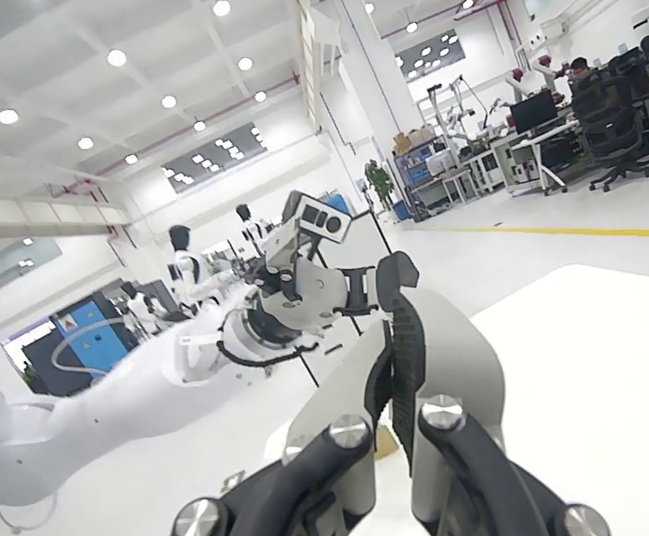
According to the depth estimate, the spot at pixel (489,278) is 301 cm from the camera.
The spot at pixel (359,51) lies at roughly 572 cm from the camera.
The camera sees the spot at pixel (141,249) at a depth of 691 cm.
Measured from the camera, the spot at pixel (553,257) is 273 cm away.
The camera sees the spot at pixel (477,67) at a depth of 702 cm.
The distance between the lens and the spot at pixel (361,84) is 581 cm.
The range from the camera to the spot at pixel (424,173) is 662 cm.
